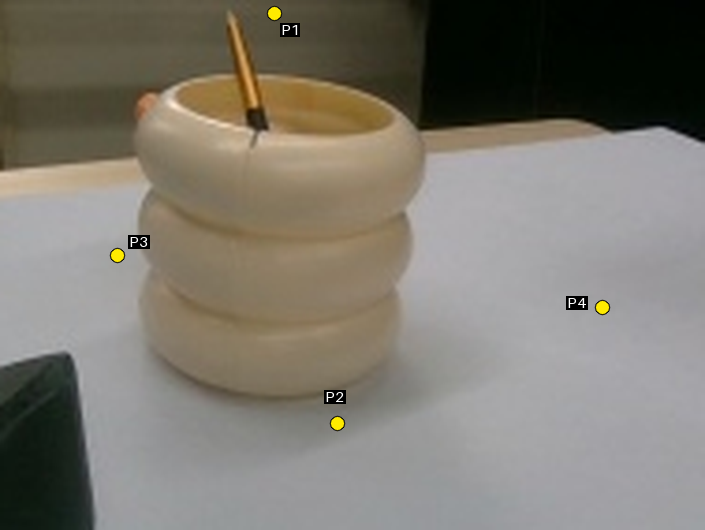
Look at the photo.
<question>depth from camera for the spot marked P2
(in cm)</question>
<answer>29.1</answer>
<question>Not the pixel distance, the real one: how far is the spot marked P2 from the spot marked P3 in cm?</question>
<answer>16.0</answer>
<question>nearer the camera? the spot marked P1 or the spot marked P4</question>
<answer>spot marked P4</answer>
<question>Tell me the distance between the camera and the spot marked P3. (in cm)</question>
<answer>39.3</answer>
